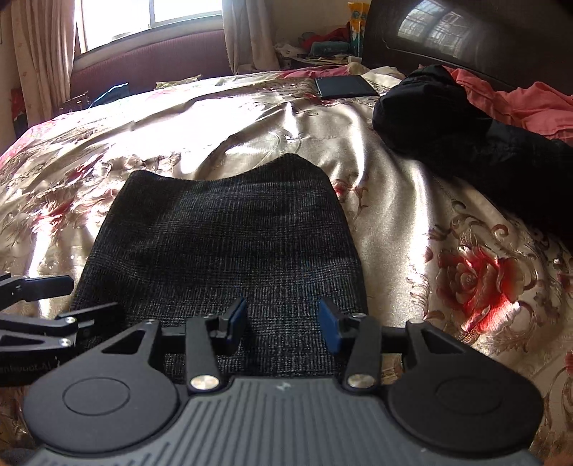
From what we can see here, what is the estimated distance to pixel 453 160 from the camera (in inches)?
10.87

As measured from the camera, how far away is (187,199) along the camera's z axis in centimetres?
26.1

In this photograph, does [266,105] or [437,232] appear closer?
[437,232]

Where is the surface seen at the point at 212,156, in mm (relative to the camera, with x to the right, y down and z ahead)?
(-102, -129, 369)

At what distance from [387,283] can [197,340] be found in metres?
0.189

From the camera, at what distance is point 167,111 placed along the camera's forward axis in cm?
59.6

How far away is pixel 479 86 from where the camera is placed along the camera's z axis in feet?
1.281

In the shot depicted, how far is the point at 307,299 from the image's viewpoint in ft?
0.646

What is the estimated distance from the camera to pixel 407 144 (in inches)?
12.71

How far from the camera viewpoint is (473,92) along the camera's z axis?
0.389m

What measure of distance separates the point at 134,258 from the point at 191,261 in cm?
5.4

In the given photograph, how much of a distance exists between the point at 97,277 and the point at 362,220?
26.1cm

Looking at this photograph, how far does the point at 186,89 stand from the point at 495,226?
1.047 m

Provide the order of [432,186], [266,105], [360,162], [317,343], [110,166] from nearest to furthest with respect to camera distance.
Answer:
1. [317,343]
2. [432,186]
3. [360,162]
4. [110,166]
5. [266,105]

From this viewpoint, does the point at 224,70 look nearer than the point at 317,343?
No

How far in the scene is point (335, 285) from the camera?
0.205 meters

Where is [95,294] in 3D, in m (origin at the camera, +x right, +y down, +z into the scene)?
(-0.151, 0.040, 0.175)

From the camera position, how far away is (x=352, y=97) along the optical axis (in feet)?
2.177

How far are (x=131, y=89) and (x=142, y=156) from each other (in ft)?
6.135

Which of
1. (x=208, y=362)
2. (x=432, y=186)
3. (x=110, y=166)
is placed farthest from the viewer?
(x=110, y=166)

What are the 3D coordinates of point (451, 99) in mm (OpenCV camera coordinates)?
(238, -204, 282)

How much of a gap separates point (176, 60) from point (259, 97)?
162.5 centimetres

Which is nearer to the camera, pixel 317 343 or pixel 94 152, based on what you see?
pixel 317 343
